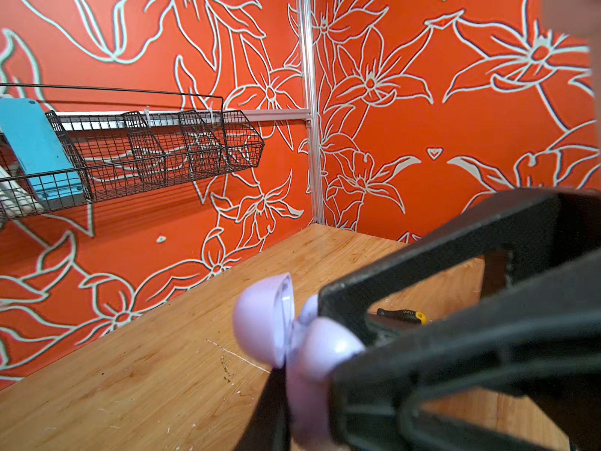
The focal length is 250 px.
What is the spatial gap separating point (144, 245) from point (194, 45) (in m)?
0.460

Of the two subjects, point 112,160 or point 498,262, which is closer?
point 498,262

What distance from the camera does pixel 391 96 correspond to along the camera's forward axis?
0.739 meters

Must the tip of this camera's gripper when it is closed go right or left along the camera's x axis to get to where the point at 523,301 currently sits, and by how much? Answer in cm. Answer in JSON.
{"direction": "right", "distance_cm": 3.5}

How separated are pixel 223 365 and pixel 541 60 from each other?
2.842 feet

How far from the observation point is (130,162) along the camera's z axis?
509 millimetres

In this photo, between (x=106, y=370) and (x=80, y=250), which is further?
(x=80, y=250)

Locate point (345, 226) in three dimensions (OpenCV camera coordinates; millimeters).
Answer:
(186, 1, 1011)

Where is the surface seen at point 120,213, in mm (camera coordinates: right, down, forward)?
(-386, -25, 572)

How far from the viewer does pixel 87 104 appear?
49.5 cm

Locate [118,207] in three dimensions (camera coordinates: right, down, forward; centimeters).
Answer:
(-38.7, -3.8, 56.8)

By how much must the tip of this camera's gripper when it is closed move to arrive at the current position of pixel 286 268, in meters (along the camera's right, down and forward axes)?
(-0.041, 0.063, 0.622)

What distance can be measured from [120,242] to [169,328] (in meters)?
0.207

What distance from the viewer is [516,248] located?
0.075m

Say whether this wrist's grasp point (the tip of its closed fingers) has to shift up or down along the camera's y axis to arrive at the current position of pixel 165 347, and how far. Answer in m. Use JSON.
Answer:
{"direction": "down", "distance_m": 0.165}

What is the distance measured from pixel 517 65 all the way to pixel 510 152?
0.185 meters

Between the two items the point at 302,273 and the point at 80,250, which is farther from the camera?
the point at 302,273

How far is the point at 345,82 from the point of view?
2.704 ft

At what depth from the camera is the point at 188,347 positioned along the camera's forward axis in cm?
49.5

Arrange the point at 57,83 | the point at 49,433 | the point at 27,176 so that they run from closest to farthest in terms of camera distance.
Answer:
the point at 27,176 → the point at 49,433 → the point at 57,83

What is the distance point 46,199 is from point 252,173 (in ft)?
1.623

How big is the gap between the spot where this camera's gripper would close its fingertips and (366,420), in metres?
0.047

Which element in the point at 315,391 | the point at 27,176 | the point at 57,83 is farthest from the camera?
the point at 57,83

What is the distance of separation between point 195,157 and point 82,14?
292mm

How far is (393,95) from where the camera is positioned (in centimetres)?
73.4

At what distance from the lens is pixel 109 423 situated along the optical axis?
0.383m

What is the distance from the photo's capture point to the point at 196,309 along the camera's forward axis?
597 mm
